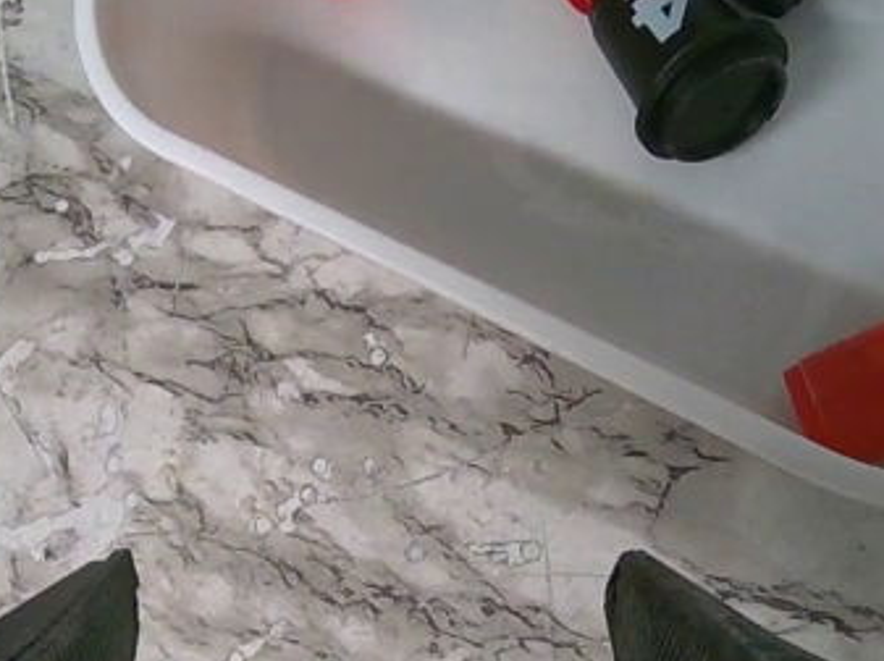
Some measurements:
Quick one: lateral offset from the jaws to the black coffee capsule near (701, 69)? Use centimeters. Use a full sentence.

Relative to the jaws, the side-to-side position of the black coffee capsule near (701, 69) is 7 cm to the right.

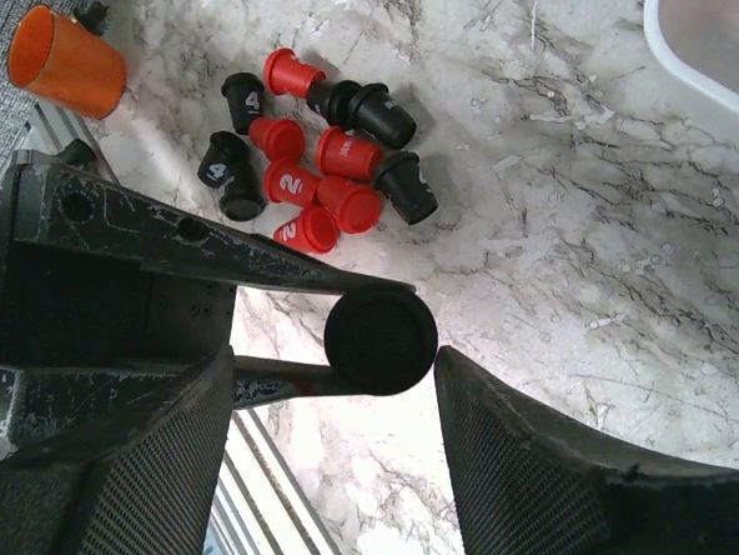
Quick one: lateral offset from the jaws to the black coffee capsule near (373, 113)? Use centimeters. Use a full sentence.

Relative to the jaws, the side-to-side position of the black coffee capsule near (373, 113) is 3 cm to the right.

